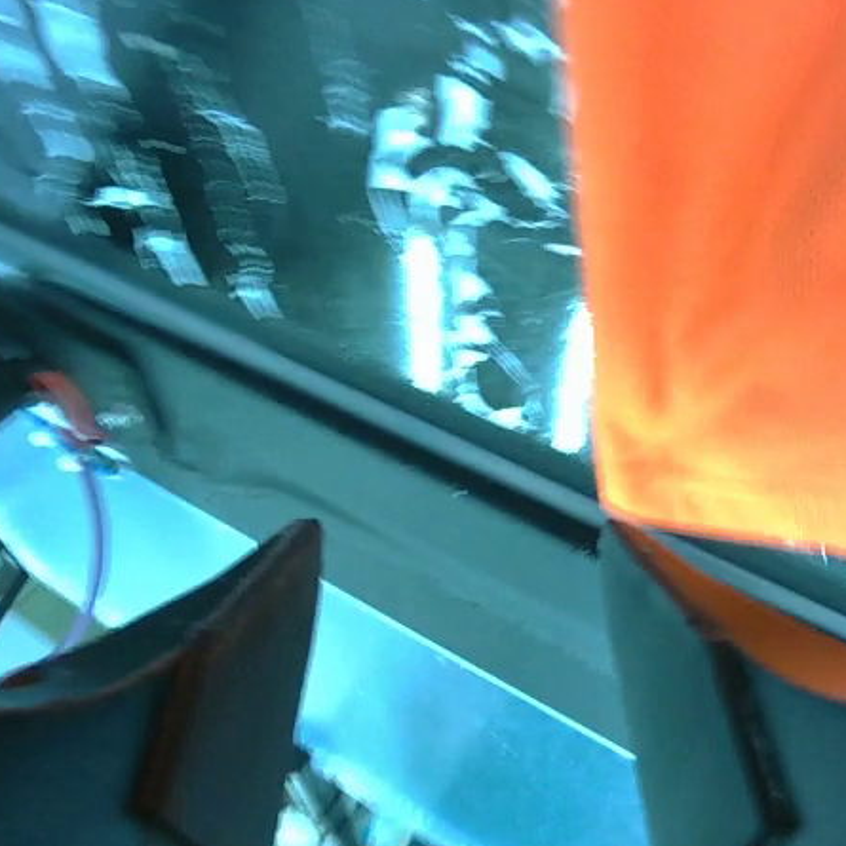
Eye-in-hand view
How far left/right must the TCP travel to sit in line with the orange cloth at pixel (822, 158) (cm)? 6.3cm right
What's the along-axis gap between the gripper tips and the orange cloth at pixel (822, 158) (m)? 0.038m
